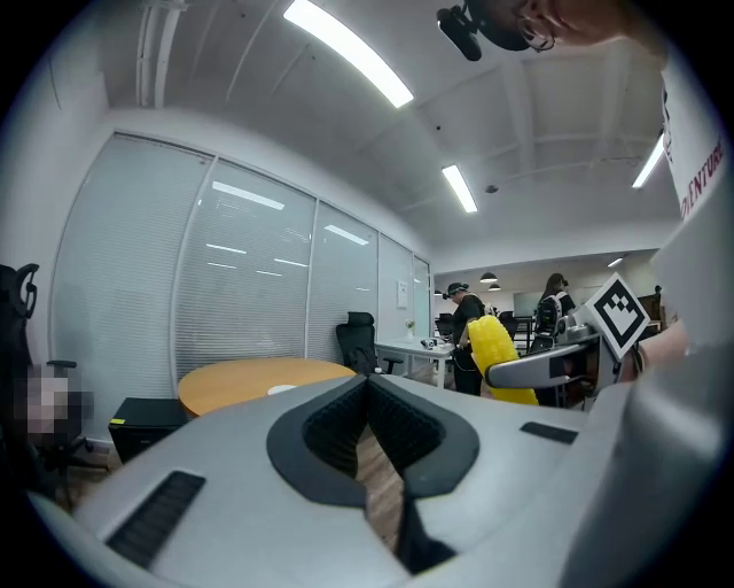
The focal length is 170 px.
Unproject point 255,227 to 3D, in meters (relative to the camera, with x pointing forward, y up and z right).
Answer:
(1.262, 0.539, -0.938)

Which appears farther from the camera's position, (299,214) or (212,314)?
(299,214)

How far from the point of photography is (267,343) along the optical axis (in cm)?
128.4

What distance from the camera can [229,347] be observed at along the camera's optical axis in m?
1.069

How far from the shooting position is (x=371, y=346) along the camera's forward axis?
1.874 meters

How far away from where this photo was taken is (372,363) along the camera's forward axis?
1.636 metres

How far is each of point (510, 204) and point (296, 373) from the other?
4.520 metres

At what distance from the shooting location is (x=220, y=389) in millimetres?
595

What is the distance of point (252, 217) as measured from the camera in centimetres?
124.6

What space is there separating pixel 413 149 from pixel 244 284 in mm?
2849

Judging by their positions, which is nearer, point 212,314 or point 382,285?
point 212,314

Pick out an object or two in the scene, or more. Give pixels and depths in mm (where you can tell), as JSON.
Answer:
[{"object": "table", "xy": [248, 379], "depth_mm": 780}, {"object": "corn cob", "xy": [496, 354]}]

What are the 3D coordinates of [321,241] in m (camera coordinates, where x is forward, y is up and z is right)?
(1.741, 0.526, -0.471)

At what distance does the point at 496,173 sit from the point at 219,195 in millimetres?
3840

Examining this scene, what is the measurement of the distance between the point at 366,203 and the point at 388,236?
0.593m

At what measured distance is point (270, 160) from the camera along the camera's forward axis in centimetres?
132.5

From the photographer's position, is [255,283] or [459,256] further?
[459,256]

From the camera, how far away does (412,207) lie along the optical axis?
307.8 centimetres
